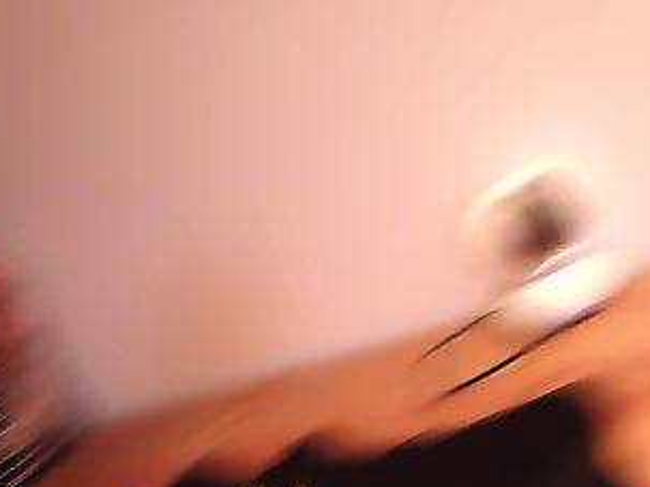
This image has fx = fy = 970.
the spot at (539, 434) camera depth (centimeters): 62.9
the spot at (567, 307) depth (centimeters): 78.0
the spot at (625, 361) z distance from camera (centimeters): 68.2
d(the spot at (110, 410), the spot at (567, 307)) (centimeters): 52.4
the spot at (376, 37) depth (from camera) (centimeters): 80.5
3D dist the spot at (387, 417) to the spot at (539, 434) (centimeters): 16.1
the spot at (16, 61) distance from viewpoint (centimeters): 91.5
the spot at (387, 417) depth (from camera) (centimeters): 76.3
